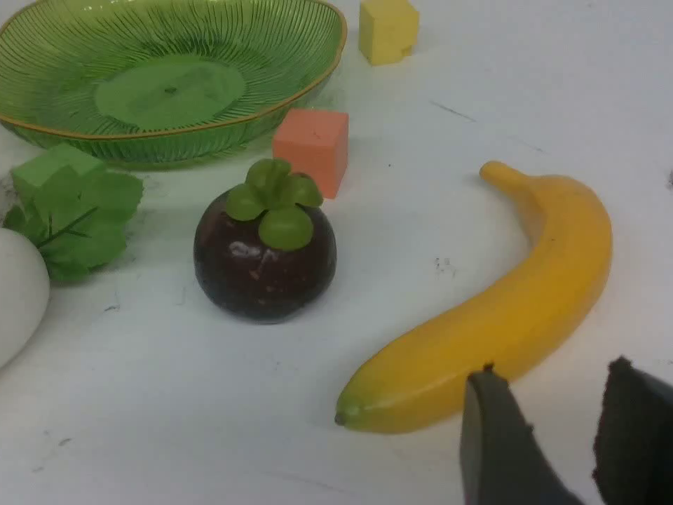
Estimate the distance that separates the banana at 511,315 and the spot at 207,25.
about 36.7 centimetres
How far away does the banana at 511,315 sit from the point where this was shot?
about 25.0 centimetres
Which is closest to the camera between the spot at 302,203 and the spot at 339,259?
the spot at 302,203
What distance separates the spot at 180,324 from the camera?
about 29.0 centimetres
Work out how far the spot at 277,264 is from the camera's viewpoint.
about 26.0 centimetres
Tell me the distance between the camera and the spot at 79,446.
about 24.2 centimetres
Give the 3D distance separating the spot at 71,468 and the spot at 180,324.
about 7.8 centimetres
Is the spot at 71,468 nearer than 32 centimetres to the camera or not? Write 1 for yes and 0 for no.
1
